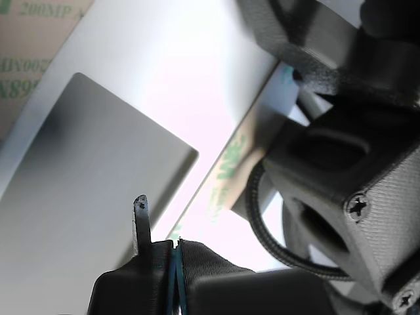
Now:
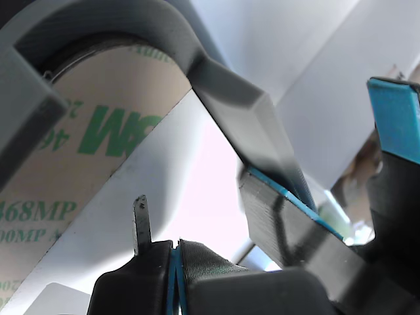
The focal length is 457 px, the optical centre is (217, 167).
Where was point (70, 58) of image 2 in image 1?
out of view
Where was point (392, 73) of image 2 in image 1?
out of view
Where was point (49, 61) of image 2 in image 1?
out of view
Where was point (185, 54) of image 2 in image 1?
out of view
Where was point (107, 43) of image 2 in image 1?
out of view
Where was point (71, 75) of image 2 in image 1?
out of view
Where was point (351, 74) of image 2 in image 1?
out of view
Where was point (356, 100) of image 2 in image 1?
out of view
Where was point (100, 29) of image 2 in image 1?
out of view
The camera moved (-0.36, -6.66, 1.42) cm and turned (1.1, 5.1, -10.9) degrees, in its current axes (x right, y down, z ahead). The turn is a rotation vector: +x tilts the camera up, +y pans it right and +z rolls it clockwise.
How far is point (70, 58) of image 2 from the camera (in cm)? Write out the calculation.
Same point in image 1: out of view, so can't triangulate
Depth ≈ 8.2 cm
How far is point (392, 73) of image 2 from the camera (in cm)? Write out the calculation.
Same point in image 1: out of view, so can't triangulate
Depth ≈ 30.8 cm
